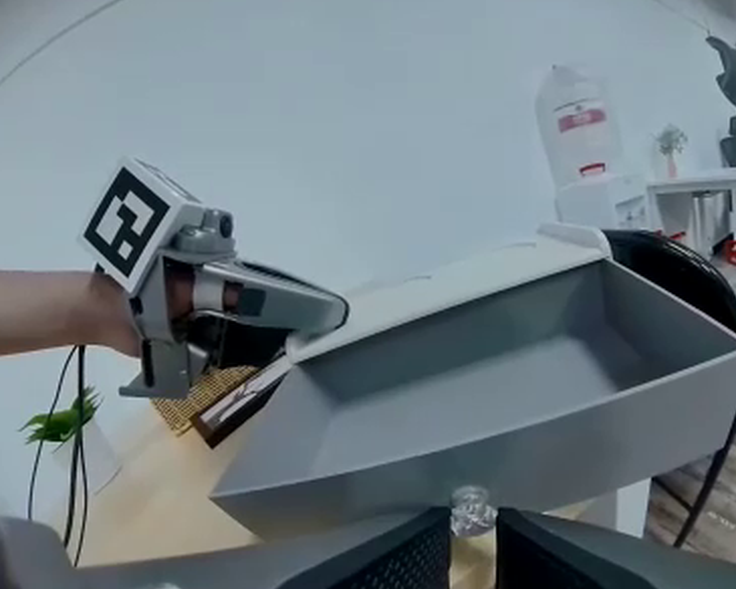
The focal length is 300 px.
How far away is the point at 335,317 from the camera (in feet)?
0.785

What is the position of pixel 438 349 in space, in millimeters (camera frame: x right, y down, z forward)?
(50, 40, 216)

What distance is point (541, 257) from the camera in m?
0.202

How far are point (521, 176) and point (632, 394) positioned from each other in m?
1.318

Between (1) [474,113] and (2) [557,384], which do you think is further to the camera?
(1) [474,113]

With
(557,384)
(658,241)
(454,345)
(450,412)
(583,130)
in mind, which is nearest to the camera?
(557,384)

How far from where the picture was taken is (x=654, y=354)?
0.115 metres

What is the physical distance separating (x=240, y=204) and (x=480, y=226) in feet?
2.718

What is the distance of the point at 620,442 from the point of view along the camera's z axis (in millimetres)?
79

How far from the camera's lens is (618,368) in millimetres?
136

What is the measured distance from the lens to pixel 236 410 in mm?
370

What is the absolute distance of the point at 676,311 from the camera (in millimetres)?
91

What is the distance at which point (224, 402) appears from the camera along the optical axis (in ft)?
1.475

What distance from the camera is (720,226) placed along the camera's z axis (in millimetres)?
1481

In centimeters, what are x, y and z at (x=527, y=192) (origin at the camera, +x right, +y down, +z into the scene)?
(63.2, -45.8, 116.6)

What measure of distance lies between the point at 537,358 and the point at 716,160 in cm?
323.2

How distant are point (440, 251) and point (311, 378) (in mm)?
958

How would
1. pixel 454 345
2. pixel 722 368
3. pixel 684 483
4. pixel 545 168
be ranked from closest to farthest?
pixel 722 368 → pixel 454 345 → pixel 684 483 → pixel 545 168

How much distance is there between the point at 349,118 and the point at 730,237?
10.606 feet

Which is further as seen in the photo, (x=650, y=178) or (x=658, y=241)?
(x=650, y=178)

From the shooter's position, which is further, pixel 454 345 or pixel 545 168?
pixel 545 168

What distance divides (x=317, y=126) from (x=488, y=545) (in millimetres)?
1137

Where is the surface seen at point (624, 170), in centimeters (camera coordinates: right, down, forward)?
(97.3, -57.7, 94.8)
